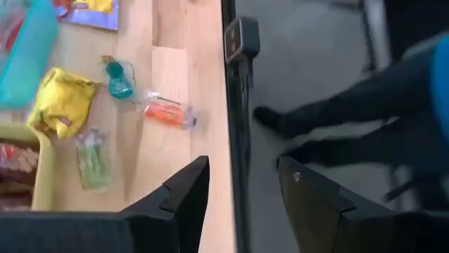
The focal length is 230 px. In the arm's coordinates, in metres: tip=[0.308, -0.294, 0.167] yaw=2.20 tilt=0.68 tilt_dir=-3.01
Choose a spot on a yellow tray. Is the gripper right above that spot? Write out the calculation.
Yellow tray: pixel (17, 132)
Going straight down, the gripper lands at: (181, 177)
Gap right in the image: about -0.150 m
Gap up in the image: about 0.036 m
Image right, in the arm's axes = (cos(yaw), sin(yaw)) = (cos(2.20), sin(2.20)) = (-0.589, 0.808)
Image up, in the arm's axes = (-sin(yaw), cos(yaw)) = (-0.808, -0.589)
Move = gap right * image right + gap up * image up = -0.150 * (-0.589, 0.808) + 0.036 * (-0.808, -0.589) = (0.059, -0.142) m
New position = tip + move = (0.308, -0.294) + (0.059, -0.142) = (0.367, -0.436) m
Distance to move = sqrt(0.059^2 + (-0.142)^2) = 0.154 m
Lined up (within 0.02 m)? 0.154 >= 0.02, so no
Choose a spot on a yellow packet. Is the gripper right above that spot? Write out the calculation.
Yellow packet: pixel (66, 92)
Going straight down, the gripper lands at: (181, 177)
Gap right in the image: about -0.121 m
Gap up in the image: about 0.080 m
Image right, in the arm's axes = (cos(yaw), sin(yaw)) = (cos(2.20), sin(2.20)) = (-0.589, 0.808)
Image up, in the arm's axes = (-sin(yaw), cos(yaw)) = (-0.808, -0.589)
Move = gap right * image right + gap up * image up = -0.121 * (-0.589, 0.808) + 0.080 * (-0.808, -0.589) = (0.007, -0.145) m
New position = tip + move = (0.308, -0.294) + (0.007, -0.145) = (0.315, -0.439) m
Distance to move = sqrt(0.007^2 + (-0.145)^2) = 0.145 m
Lined up (within 0.02 m)? 0.145 >= 0.02, so no
